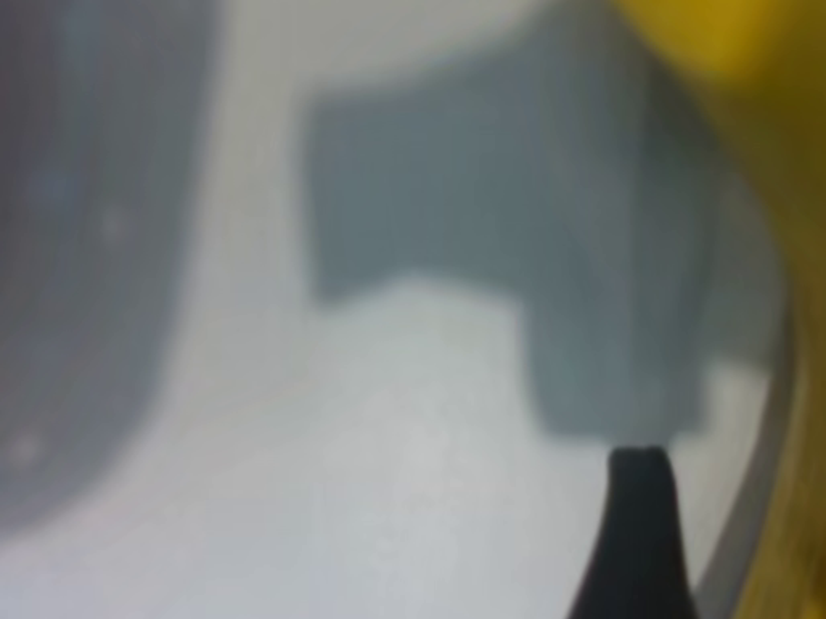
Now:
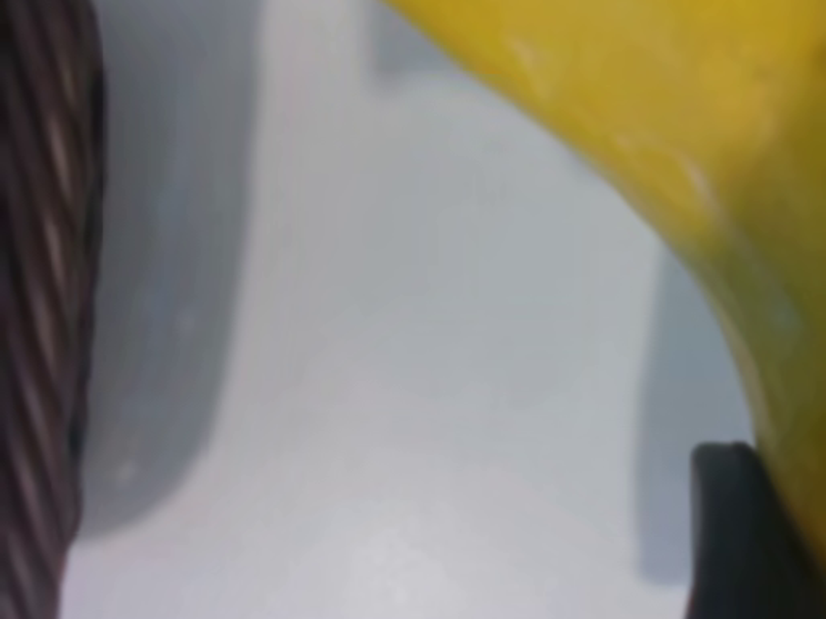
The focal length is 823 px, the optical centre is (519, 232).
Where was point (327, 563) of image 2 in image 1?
out of view
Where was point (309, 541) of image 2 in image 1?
out of view
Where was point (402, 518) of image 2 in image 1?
out of view
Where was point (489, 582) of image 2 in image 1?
out of view
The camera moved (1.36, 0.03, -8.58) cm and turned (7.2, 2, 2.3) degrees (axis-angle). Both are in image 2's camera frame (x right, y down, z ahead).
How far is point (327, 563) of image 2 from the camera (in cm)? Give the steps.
Match in image 1: out of view, so can't triangulate
Depth ≈ 17.0 cm
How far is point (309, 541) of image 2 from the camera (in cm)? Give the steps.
Match in image 1: out of view, so can't triangulate
Depth ≈ 17.0 cm
